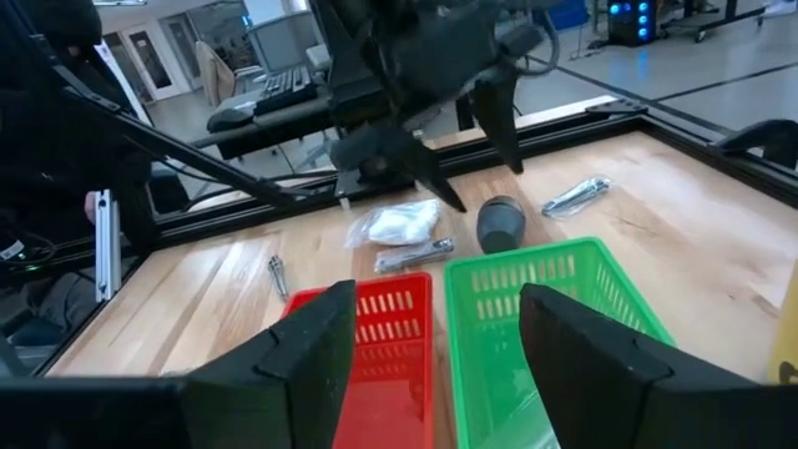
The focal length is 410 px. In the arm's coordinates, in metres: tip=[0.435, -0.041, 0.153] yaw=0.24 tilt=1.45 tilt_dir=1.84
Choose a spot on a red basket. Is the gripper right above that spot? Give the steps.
Red basket: pixel (375, 337)
Where the gripper would land: below the picture
Offset right in the picture ≈ -0.068 m
Offset up in the picture ≈ 0.158 m
Picture right, in the arm's axes = (cos(yaw), sin(yaw)) = (cos(0.24), sin(0.24)) = (0.971, 0.238)
Picture up, in the arm's axes = (-sin(yaw), cos(yaw)) = (-0.238, 0.971)
Move = offset right × picture right + offset up × picture up = -0.068 × (0.971, 0.238) + 0.158 × (-0.238, 0.971) = (-0.104, 0.137) m
Target = tip + move = (0.435, -0.041) + (-0.104, 0.137) = (0.331, 0.096) m
Distance to move = √((-0.104)² + 0.137²) = 0.172 m
Lined up (within 0.02 m)? 0.172 ≥ 0.02, so no
